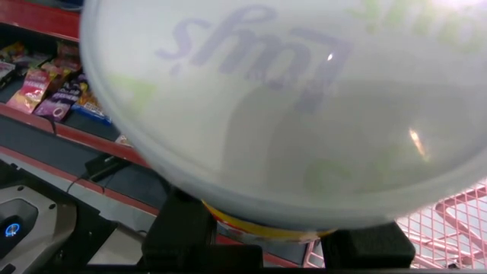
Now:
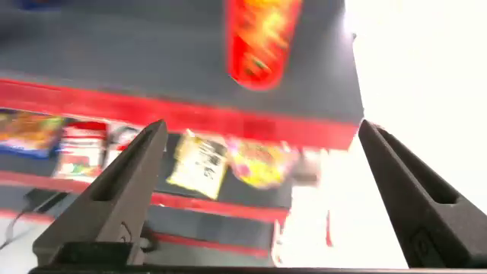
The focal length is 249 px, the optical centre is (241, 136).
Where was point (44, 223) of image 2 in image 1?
[95, 191]
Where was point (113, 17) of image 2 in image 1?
out of view
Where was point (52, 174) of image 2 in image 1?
[116, 140]
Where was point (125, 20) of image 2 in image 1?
out of view
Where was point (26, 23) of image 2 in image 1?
out of view
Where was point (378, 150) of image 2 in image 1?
on the gripper
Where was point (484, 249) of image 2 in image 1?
on the gripper
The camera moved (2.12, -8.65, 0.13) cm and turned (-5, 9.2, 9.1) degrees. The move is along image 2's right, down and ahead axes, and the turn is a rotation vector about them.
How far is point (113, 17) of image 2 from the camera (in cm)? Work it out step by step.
Same point in image 1: out of view, so can't triangulate
Depth ≈ 36.8 cm
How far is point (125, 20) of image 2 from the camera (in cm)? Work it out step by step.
Same point in image 1: out of view, so can't triangulate
Depth ≈ 36.6 cm
